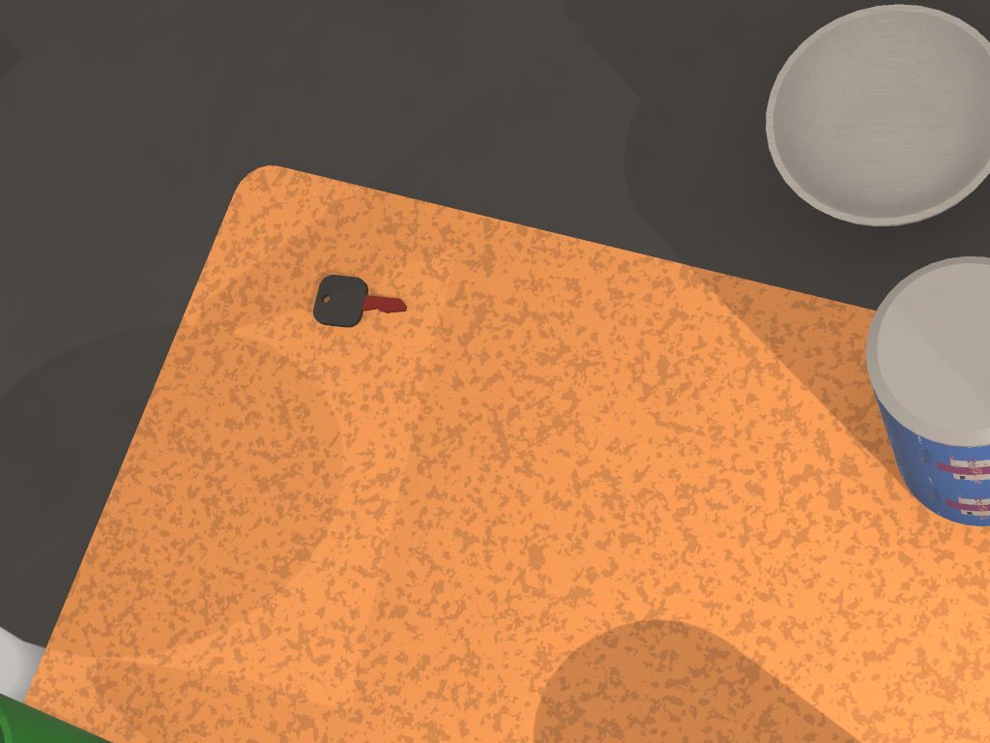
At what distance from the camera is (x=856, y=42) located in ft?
2.392

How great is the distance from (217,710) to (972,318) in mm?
361

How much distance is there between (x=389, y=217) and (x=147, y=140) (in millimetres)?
138

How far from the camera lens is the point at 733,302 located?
72.9 centimetres

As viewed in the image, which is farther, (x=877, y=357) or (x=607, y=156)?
(x=607, y=156)

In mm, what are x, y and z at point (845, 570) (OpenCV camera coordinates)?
(137, 78, 681)

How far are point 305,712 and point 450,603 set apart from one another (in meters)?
0.077

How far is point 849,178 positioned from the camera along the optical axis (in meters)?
0.727

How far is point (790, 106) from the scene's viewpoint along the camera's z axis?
72.8cm

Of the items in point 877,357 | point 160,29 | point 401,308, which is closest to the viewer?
point 877,357

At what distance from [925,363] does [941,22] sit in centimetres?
20.1

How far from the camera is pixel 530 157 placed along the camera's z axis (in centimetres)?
78.0

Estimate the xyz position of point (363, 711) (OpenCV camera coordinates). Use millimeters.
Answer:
(-54, 141, 721)

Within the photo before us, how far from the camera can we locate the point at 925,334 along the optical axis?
22.64 inches

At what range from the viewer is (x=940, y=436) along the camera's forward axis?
566 millimetres

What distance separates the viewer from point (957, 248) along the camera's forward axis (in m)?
0.708

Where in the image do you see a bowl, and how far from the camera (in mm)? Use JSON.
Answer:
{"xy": [884, 115], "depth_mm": 731}
